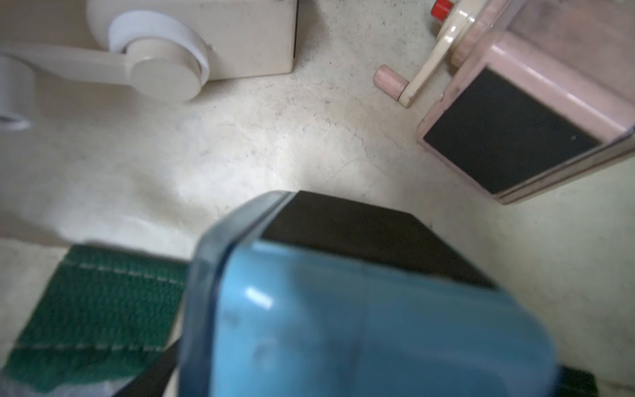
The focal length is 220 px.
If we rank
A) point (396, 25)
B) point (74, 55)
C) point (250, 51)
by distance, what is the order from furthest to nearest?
point (396, 25) → point (250, 51) → point (74, 55)

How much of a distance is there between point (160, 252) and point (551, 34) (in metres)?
0.157

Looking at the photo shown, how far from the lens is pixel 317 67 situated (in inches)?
4.89

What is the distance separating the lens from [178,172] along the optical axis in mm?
104

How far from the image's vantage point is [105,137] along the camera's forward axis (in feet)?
0.315

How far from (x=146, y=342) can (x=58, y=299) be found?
1.09 inches

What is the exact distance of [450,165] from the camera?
0.116m

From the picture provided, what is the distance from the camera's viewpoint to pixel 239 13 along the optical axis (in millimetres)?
90

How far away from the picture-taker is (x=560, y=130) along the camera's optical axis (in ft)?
0.251

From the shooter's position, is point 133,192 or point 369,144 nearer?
point 133,192

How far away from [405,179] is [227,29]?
0.341ft

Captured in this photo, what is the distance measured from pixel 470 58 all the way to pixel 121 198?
0.475 feet

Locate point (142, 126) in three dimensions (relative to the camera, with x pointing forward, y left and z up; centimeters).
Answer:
(10.4, 8.3, 3.0)

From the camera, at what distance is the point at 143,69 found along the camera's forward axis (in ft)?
0.280

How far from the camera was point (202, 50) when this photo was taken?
0.093 m

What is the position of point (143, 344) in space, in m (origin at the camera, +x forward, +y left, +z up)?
(0.075, 0.059, -0.048)

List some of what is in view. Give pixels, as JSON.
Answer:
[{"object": "blue sharpener", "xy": [344, 326]}]

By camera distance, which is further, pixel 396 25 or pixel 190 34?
pixel 396 25
